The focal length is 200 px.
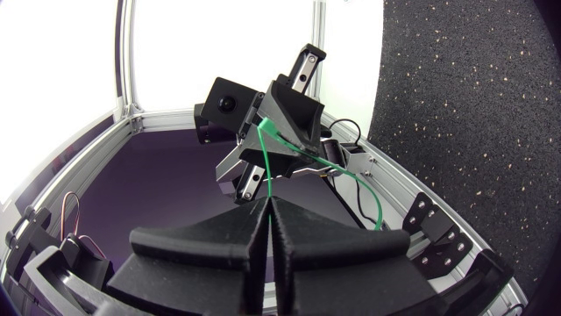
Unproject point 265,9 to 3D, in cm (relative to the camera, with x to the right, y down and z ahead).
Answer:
(-2.7, -52.2, 62.0)

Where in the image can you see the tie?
(267,158)

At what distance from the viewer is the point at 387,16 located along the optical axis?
0.33m

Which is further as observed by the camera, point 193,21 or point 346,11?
point 193,21

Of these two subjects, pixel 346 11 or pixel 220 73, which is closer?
pixel 346 11

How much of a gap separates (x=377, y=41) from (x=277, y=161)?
1.487ft

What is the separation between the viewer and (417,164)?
322 mm

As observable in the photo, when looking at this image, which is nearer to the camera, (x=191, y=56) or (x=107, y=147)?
(x=107, y=147)

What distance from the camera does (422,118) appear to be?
0.30 metres

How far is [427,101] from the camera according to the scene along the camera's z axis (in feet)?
0.94

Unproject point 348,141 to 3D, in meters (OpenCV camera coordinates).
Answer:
(0.214, -0.018, 0.534)

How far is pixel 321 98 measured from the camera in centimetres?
76.0

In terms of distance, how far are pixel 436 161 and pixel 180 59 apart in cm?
82.1

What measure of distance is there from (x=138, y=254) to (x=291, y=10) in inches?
32.62

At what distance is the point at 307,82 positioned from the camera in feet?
0.56

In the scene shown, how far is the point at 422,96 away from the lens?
0.974 feet

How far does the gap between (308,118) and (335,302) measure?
141mm

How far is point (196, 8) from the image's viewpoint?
1.849 ft
